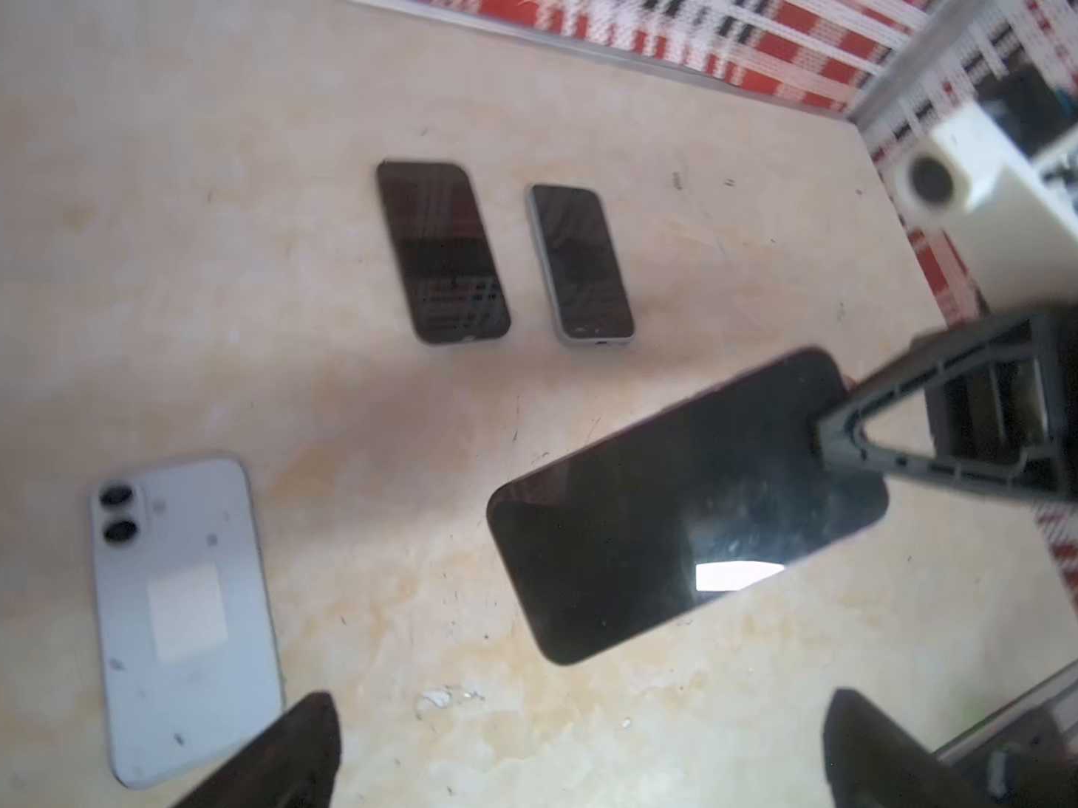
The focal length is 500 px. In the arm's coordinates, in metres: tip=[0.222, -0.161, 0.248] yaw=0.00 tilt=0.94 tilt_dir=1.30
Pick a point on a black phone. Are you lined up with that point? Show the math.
Black phone: at (578, 263)
Going straight down, the gripper lands at: (441, 699)
Gap right in the picture ≈ 0.081 m
Gap up in the picture ≈ 0.318 m
Picture right, in the arm's axes = (cos(yaw), sin(yaw)) = (cos(0.00), sin(0.00)) = (1.000, 0.000)
Picture up, in the arm's axes = (-sin(yaw), cos(yaw)) = (0.000, 1.000)
Move = gap right × picture right + gap up × picture up = 0.081 × (1.000, 0.000) + 0.318 × (0.000, 1.000) = (0.081, 0.318) m
Target = tip + move = (0.222, -0.161) + (0.081, 0.318) = (0.303, 0.157) m
Length of the move = √(0.081² + 0.318²) = 0.328 m
Lined up (within 0.02 m)? 0.328 ≥ 0.02, so no
